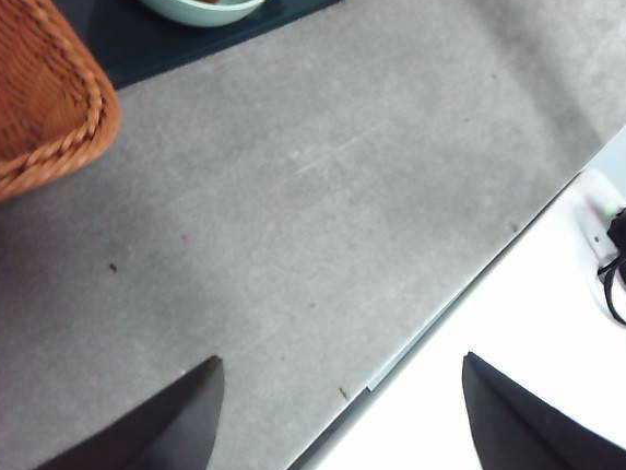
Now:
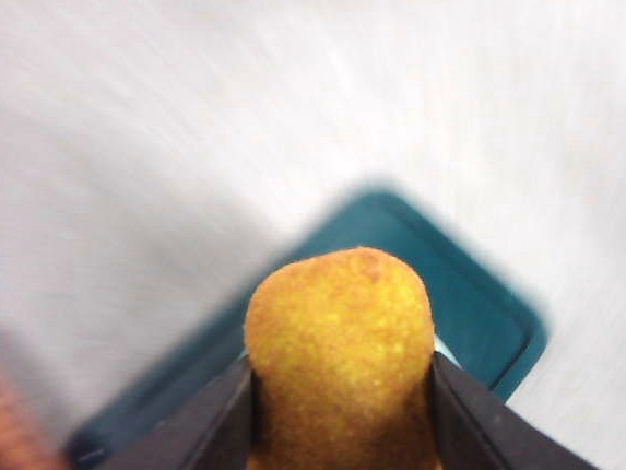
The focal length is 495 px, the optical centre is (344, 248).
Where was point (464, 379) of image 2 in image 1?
on the gripper
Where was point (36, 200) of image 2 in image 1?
out of view
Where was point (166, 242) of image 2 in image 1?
out of view
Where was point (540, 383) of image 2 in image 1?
[335, 15]
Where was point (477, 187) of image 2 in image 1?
out of view
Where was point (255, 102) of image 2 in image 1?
out of view
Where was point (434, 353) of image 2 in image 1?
on the gripper
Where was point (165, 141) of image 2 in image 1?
out of view
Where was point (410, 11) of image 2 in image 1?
out of view
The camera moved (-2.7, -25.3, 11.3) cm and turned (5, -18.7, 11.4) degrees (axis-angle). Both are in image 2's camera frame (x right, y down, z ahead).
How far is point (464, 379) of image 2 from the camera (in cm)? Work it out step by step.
Match in image 1: it moves with the camera, so can't triangulate
Depth by eye ≈ 10.5 cm
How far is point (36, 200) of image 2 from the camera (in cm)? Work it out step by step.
Match in image 1: out of view, so can't triangulate
Depth by eye ≈ 34.1 cm
